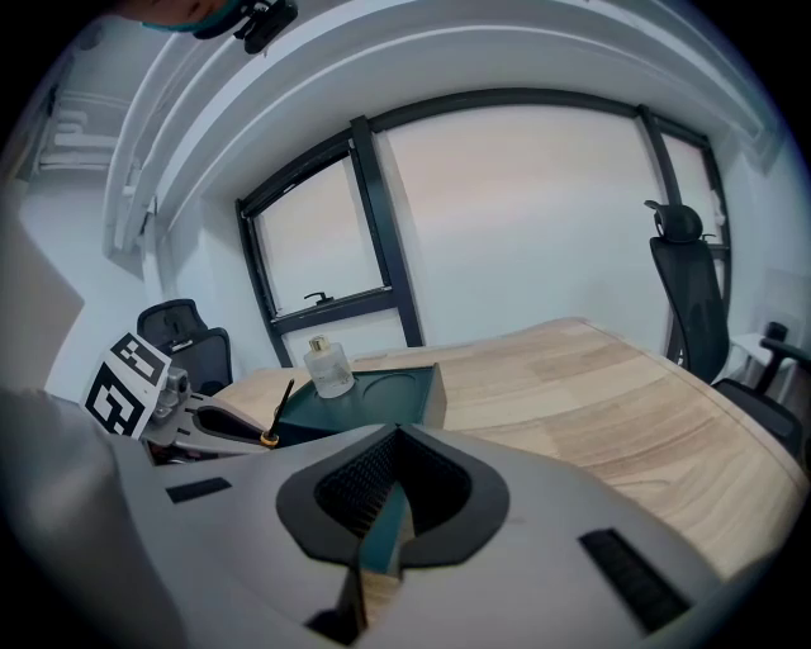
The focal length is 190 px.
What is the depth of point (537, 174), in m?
0.609
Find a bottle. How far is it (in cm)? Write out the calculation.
Pixel: (327, 364)
Opposite edges: (309, 373), (347, 358)
Apparent span = sqrt((347 - 309)**2 + (373 - 358)**2) = 41 px
True span ~ 6.3 cm
Distance = focal length * true span / apparent span = 190 * 6.3 / 41 = 29.2 cm
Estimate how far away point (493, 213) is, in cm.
71.0
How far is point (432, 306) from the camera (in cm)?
88.4
